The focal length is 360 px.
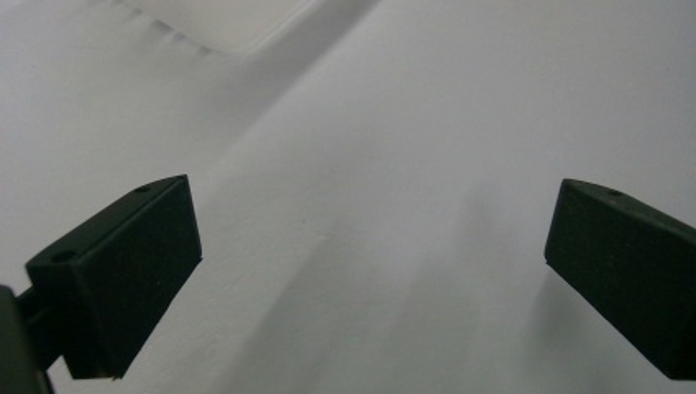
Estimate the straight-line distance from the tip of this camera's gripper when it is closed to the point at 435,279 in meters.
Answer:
0.035

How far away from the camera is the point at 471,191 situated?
0.137 m

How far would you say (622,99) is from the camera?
147 millimetres

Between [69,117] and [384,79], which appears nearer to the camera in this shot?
[384,79]

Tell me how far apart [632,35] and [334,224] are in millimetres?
162

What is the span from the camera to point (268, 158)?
15.9 centimetres

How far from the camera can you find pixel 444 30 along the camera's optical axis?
0.181 meters

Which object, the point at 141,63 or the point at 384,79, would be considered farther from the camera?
the point at 141,63

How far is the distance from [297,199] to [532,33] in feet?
0.455

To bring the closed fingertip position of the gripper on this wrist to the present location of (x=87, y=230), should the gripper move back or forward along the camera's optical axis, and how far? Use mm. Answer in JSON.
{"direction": "back", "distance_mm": 45}

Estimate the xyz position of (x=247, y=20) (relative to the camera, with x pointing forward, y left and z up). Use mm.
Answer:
(186, 53, 93)

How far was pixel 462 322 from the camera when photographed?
0.115 meters

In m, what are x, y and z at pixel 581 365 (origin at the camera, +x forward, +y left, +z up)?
(0.105, -0.069, -0.050)

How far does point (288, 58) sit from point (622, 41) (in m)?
0.159

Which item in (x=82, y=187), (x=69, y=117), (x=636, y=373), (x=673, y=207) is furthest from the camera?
(x=69, y=117)

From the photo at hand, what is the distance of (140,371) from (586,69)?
0.708 ft

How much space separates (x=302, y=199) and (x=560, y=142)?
106 mm

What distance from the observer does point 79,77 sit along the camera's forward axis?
0.683ft

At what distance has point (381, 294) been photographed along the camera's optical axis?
0.123m

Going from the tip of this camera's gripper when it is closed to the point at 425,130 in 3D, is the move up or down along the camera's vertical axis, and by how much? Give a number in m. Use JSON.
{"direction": "up", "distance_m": 0.031}

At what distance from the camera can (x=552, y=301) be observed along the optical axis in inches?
4.50

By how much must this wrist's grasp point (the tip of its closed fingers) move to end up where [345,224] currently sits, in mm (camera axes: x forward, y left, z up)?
(26, 11, -8)

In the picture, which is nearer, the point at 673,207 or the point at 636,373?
the point at 636,373

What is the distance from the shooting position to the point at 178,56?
204mm

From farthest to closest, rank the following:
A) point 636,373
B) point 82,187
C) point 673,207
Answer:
1. point 82,187
2. point 673,207
3. point 636,373

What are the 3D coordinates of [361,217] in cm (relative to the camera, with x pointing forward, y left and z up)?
(13.8, -0.5, -0.8)
